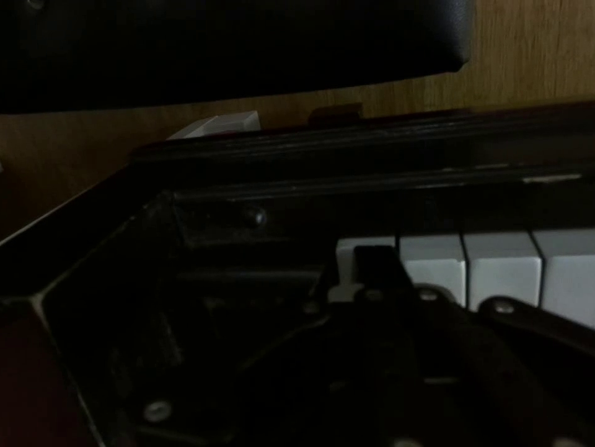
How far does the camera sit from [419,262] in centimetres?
15.8

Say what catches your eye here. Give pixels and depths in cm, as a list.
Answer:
- black end block (43, 267): 13.5 cm
- outermost white key (346, 261): 17.0 cm

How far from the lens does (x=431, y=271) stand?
15.9 cm

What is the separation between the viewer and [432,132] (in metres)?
0.20

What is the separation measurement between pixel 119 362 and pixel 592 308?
158 millimetres

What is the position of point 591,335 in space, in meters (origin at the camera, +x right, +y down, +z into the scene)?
(0.070, 0.027, 0.109)

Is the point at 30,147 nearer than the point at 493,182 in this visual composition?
No

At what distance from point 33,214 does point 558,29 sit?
1189 mm

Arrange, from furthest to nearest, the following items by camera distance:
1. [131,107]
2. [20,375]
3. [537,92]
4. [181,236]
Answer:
[537,92] → [131,107] → [181,236] → [20,375]

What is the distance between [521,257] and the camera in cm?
15.1

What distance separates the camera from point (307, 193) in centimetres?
17.5

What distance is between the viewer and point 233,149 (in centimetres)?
21.8

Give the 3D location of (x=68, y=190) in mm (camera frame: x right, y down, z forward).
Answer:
(-549, -78, 1080)

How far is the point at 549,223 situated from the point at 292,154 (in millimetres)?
105

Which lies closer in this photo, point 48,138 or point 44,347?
point 44,347

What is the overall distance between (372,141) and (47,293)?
0.14m

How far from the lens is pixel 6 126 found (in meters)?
1.03

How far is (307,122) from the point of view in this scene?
0.88m
